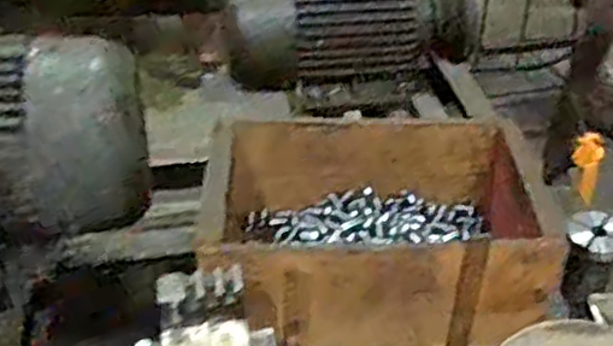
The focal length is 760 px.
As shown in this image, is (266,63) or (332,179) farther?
(266,63)

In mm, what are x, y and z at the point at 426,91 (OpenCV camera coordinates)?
(228, -155, 1422)

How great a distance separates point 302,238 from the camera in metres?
0.904

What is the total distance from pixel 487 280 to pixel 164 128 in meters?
0.767

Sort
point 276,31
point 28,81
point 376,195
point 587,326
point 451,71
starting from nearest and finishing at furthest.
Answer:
point 587,326 → point 28,81 → point 376,195 → point 276,31 → point 451,71

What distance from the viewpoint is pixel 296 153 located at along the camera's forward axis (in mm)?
946

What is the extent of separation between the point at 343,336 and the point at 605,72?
6.878 ft

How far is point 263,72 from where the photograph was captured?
1.091 metres

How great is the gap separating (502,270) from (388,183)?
25.2cm

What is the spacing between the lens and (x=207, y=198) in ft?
2.513

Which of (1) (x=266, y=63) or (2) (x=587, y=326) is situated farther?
(1) (x=266, y=63)

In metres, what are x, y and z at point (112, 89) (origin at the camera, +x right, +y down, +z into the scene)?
(-0.181, -0.078, 0.753)

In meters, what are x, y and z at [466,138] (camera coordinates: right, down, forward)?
(0.202, -0.044, 0.942)

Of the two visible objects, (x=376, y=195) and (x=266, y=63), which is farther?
(x=266, y=63)

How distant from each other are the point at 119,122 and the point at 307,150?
10.36 inches

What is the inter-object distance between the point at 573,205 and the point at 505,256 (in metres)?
0.378

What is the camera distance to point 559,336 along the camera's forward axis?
649mm

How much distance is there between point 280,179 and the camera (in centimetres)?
95.4

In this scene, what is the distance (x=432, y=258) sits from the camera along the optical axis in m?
0.735

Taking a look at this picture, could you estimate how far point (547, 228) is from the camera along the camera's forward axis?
1035mm

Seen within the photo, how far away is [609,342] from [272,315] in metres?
0.325

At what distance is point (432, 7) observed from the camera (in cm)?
107.5

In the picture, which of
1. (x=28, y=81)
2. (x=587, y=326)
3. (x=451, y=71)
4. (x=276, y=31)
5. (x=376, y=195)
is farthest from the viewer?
(x=451, y=71)
